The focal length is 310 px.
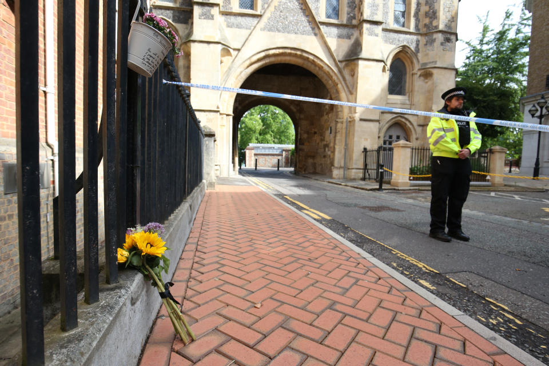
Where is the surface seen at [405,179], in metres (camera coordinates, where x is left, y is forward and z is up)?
(-4.97, 11.62, 0.12)

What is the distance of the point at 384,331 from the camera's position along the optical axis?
1.84 metres

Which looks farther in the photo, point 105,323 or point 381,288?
point 381,288

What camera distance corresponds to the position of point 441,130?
397 centimetres

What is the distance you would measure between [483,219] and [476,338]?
15.0ft

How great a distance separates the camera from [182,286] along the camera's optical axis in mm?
2365

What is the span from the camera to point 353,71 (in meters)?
16.3

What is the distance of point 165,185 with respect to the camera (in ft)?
9.25

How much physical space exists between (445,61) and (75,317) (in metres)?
20.9

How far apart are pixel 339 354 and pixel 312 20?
55.9 ft

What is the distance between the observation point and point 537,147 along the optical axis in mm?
15797

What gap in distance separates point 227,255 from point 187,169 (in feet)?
6.51

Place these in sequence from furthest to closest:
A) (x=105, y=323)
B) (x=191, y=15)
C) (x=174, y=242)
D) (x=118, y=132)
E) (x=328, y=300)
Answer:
(x=191, y=15), (x=174, y=242), (x=328, y=300), (x=118, y=132), (x=105, y=323)

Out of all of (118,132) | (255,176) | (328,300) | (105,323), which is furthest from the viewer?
(255,176)

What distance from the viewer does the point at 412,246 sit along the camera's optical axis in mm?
3797

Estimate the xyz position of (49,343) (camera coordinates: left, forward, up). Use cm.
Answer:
(71, 97, -51)

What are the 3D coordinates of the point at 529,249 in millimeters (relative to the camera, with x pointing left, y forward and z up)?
(-3100, 3719, -804)

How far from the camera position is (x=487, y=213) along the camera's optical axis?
6273 mm

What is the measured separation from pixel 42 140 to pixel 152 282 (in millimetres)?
3322

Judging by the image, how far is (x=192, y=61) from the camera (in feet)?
46.3

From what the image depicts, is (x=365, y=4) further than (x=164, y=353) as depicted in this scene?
Yes

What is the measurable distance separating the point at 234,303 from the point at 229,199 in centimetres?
544

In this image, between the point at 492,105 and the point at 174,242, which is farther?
the point at 492,105
